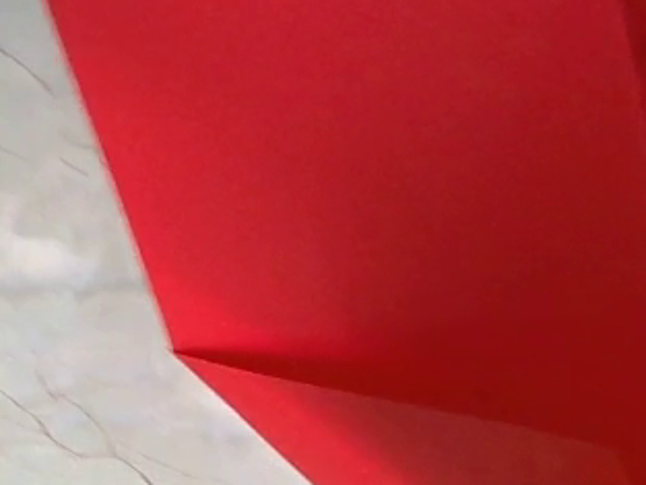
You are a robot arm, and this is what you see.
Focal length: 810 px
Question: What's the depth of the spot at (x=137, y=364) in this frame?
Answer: The spot at (x=137, y=364) sits about 160 mm away.

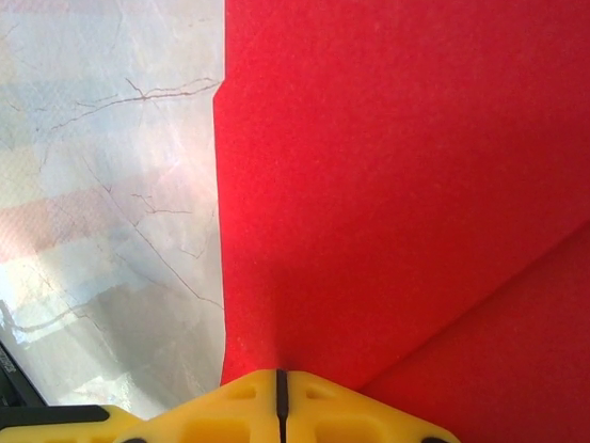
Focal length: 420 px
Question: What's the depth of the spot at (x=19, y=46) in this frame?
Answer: The spot at (x=19, y=46) sits about 135 mm away.

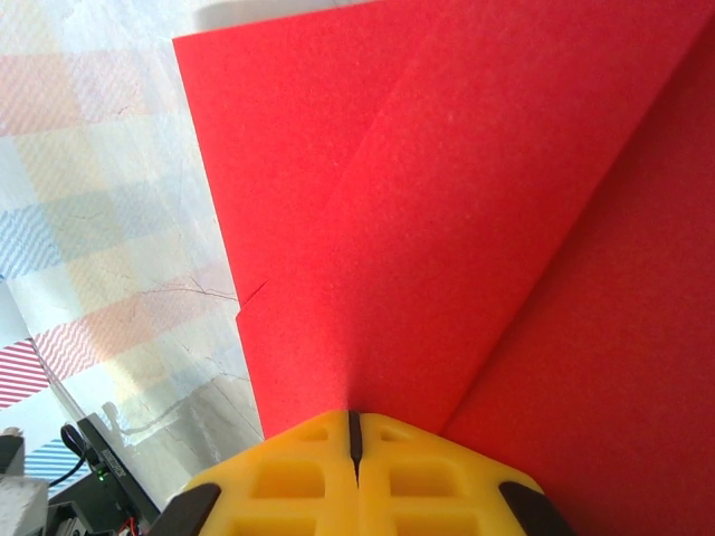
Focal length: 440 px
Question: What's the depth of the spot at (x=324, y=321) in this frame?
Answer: The spot at (x=324, y=321) sits about 85 mm away.

